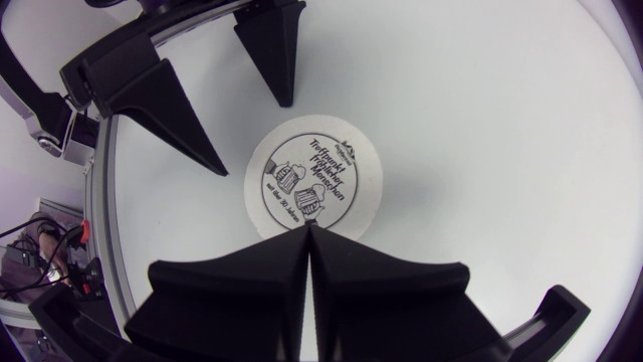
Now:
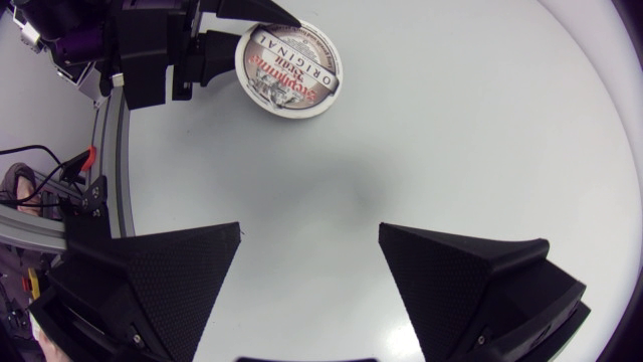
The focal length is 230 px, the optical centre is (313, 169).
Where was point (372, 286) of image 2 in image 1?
out of view
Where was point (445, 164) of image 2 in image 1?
hidden
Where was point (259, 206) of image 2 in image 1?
hidden
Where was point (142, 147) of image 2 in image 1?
[127, 225]
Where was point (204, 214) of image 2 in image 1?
hidden
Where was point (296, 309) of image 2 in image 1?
out of view
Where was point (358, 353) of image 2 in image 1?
out of view
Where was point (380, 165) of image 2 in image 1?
hidden
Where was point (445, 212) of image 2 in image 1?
hidden
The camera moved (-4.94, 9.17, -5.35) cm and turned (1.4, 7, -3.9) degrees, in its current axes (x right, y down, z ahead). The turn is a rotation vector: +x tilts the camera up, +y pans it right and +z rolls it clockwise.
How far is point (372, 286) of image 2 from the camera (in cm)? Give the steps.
Match in image 1: out of view, so can't triangulate
Depth by eye ≈ 15.5 cm
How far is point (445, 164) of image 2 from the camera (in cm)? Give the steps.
Match in image 1: hidden, so can't triangulate
Depth by eye ≈ 17.0 cm
